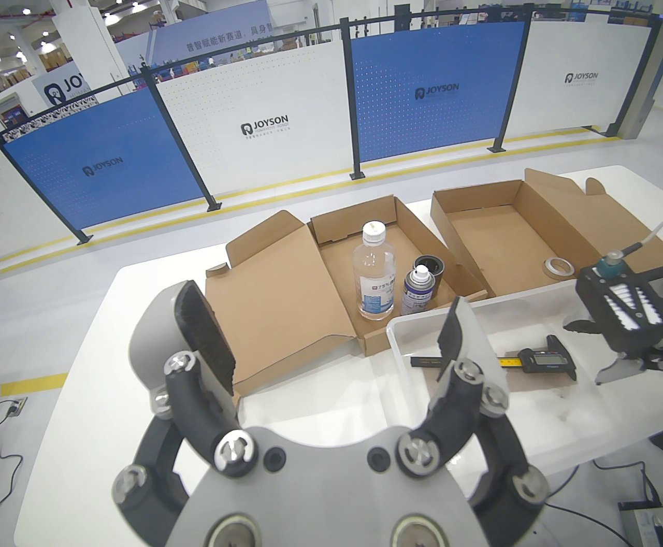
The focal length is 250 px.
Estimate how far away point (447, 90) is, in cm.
203.8
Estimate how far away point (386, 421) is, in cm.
34.3
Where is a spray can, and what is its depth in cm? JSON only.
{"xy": [420, 282], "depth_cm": 36.3}
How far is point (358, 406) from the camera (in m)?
0.361
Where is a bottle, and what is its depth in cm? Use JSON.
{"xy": [374, 259], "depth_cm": 35.0}
